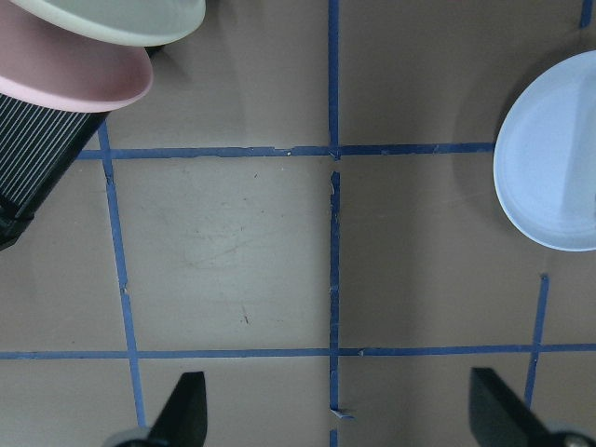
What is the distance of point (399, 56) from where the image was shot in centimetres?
42.8

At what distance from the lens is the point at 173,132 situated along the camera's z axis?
1.469 ft

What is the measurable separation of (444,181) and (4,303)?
0.519 metres

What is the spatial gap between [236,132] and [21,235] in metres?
0.266

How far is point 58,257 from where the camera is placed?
48.5 centimetres

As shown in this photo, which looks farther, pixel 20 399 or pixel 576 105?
pixel 20 399

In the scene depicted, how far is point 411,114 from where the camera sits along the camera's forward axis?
0.443 metres

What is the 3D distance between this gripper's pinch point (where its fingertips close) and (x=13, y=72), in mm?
273

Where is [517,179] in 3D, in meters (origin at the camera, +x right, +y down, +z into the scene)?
(0.228, -0.048, 0.454)

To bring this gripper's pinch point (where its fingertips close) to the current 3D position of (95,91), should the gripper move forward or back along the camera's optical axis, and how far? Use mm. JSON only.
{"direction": "forward", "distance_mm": 159}

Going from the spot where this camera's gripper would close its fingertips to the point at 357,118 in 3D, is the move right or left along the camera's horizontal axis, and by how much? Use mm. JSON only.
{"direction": "right", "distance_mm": 46}

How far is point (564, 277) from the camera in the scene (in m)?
0.491

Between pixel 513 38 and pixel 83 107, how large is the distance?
39.4cm

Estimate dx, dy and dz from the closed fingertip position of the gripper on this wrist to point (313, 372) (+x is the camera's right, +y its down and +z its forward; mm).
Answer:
(3, 121, 365)

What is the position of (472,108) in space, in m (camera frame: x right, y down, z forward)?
(0.176, -0.119, 0.441)

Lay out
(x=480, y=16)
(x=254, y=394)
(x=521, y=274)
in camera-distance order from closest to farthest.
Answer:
(x=480, y=16) < (x=521, y=274) < (x=254, y=394)

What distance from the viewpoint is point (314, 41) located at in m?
0.424

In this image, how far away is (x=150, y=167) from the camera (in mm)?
458

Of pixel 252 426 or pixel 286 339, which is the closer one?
pixel 286 339

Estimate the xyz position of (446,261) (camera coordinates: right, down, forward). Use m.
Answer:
(0.164, 0.041, 0.487)

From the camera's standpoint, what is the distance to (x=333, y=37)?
0.423 metres

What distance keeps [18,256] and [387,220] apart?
1.364 feet

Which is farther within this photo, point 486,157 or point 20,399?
point 20,399

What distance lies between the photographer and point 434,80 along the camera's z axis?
1.424 ft

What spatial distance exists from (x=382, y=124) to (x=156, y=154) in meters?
0.237

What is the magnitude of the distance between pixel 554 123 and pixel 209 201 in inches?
14.46

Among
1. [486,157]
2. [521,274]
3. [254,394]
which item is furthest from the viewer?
[254,394]
